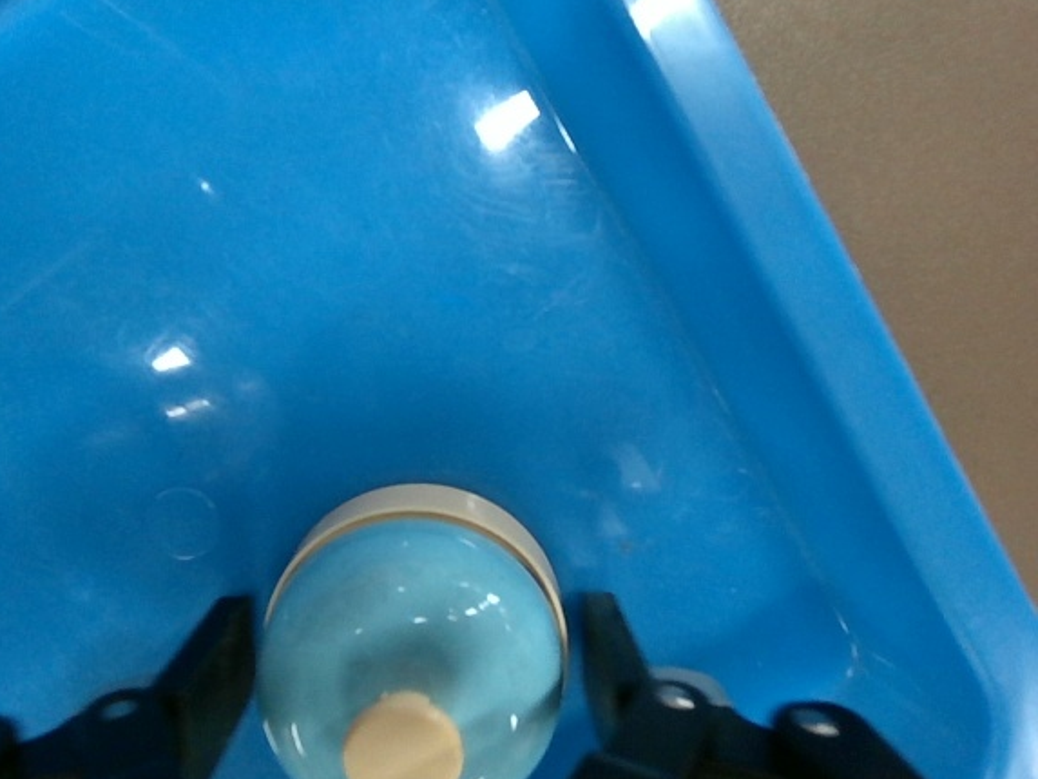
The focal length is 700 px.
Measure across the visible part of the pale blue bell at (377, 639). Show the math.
Real span: about 6.0 cm
Edges: (259, 639), (567, 639)
Span in the image = 567 - 259 = 308 px
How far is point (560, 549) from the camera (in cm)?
15.5
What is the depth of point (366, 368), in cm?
15.0
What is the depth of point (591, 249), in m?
0.14
